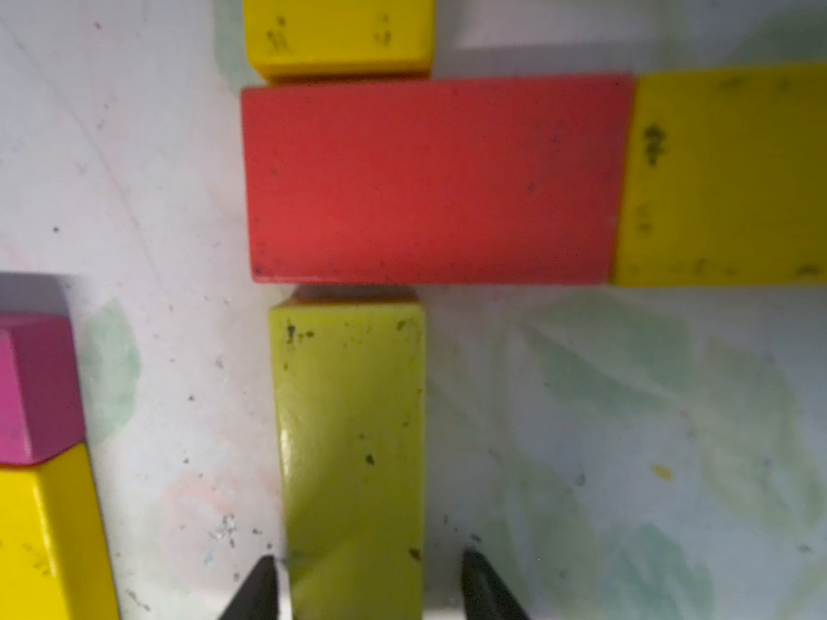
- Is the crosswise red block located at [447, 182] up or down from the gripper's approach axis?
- up
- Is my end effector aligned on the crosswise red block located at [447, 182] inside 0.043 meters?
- no
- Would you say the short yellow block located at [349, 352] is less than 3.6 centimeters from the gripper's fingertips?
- no
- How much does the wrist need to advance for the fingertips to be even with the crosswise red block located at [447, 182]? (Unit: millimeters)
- 6 millimeters
